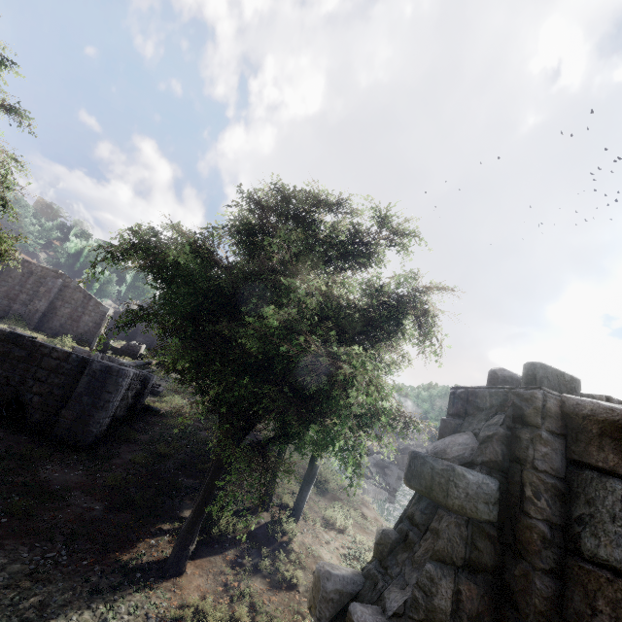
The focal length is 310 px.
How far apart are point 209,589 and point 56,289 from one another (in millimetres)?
33136

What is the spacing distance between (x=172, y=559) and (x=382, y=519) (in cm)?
1042

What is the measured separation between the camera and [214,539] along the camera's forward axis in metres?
8.84

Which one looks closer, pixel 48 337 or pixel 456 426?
pixel 456 426

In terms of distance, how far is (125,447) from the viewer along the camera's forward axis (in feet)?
41.8

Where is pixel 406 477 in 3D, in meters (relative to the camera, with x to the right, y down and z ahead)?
(1.04, 1.80, 3.37)

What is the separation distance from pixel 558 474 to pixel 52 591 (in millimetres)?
8910

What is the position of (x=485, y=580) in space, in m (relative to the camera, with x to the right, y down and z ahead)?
(1.48, 2.28, 2.63)

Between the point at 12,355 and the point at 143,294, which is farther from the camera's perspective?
the point at 143,294

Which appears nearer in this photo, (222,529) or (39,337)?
(222,529)

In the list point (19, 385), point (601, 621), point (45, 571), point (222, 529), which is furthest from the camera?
point (19, 385)

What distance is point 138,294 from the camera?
235 feet

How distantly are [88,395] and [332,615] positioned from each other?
508 inches

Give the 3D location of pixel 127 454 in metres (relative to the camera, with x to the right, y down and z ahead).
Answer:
(-7.19, 5.62, 12.20)

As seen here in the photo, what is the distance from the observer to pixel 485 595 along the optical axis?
2605 mm

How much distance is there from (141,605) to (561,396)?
28.1 ft

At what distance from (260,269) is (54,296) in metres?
34.4

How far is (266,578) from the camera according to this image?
8.07 meters

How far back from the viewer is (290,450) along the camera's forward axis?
1891 centimetres

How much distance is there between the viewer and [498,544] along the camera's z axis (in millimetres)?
2738

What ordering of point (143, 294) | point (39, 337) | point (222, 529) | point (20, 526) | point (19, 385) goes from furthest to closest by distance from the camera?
1. point (143, 294)
2. point (39, 337)
3. point (19, 385)
4. point (222, 529)
5. point (20, 526)

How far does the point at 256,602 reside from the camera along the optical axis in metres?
7.32

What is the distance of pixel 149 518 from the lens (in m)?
8.96
